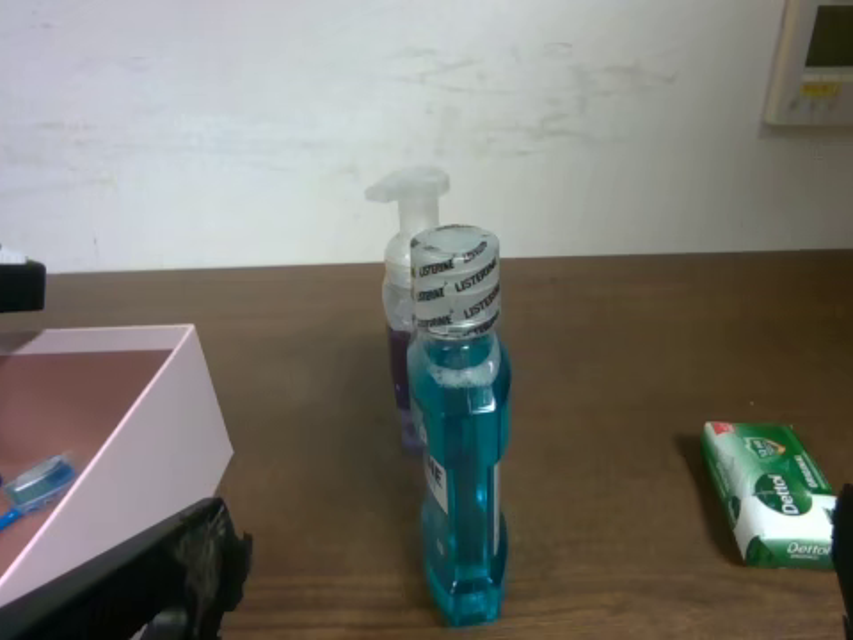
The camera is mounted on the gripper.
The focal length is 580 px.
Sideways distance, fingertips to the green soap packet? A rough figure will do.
13 centimeters to the right
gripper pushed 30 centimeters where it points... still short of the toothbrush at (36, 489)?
No
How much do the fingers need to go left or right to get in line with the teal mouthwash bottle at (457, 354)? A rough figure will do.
2 centimeters to the left
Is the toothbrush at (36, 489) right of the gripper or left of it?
Left
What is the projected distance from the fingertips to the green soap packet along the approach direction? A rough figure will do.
15 centimeters
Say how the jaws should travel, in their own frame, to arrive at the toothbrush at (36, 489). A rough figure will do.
26 centimeters to the left / 15 centimeters down / 17 centimeters forward
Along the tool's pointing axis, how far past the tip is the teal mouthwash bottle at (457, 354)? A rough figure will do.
11 centimeters
